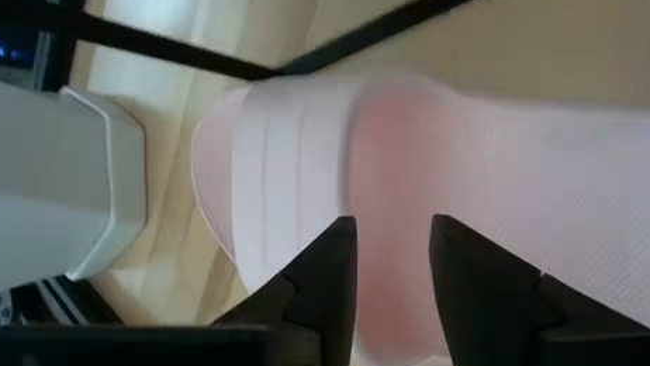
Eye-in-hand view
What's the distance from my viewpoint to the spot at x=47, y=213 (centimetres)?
25.4
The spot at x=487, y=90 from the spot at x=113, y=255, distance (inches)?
10.4
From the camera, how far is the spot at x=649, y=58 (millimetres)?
134
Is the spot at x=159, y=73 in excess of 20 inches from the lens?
no
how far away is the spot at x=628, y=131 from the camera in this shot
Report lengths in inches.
5.4
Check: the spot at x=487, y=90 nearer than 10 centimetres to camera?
no
